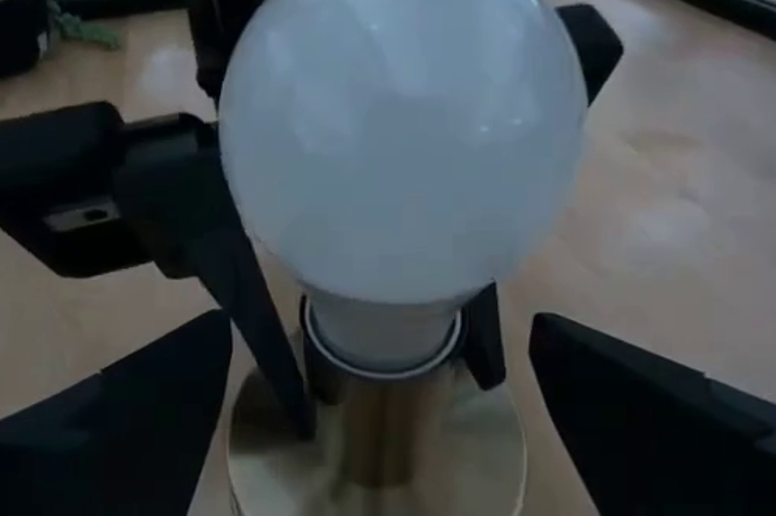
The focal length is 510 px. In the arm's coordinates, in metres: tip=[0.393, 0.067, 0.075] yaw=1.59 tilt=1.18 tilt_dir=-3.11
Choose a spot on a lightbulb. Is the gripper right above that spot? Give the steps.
Lightbulb: pixel (391, 159)
Where the gripper would land: (381, 325)
Gap right in the image ≈ 0.000 m
Gap up in the image ≈ -0.010 m (measured in the arm's xy plane; from this camera angle, the point appears above the landing spot)
Image right, in the arm's axes = (cos(yaw), sin(yaw)) = (cos(1.59), sin(1.59)) = (-0.019, 1.000)
Image up, in the arm's axes = (-sin(yaw), cos(yaw)) = (-1.000, -0.019)
Move = gap right × image right + gap up × image up = 0.000 × (-0.019, 1.000) + (-0.010) × (-1.000, -0.019) = (0.010, 0.000) m
Target = tip + move = (0.393, 0.067) + (0.010, 0.000) = (0.403, 0.067) m
Length of the move = √(0.010² + 0.000²) = 0.010 m
Lined up (within 0.02 m)? 0.010 < 0.02, so yes
